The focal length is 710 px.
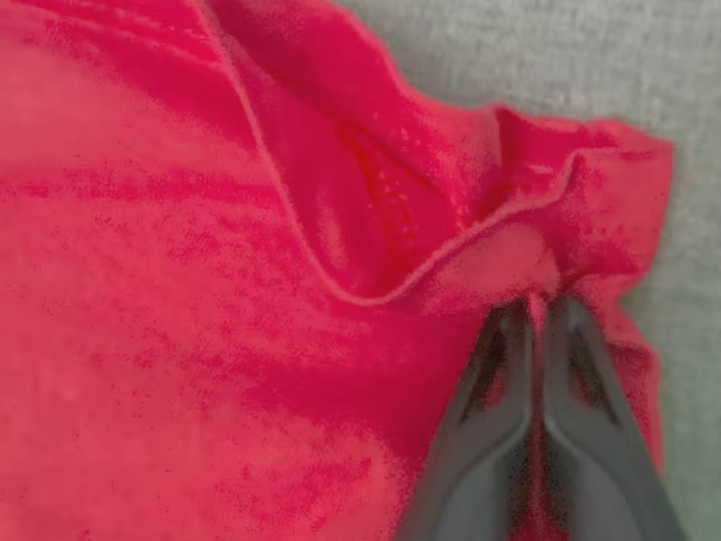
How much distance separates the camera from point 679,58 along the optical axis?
94 millimetres

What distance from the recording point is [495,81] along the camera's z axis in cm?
10.3

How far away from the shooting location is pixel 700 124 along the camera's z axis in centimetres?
9.2

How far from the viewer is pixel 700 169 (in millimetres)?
92

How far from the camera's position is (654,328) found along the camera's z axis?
0.092 metres

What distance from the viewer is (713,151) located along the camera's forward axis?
0.091 metres

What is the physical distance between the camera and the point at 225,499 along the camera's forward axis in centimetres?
10.8

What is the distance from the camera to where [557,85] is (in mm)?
100
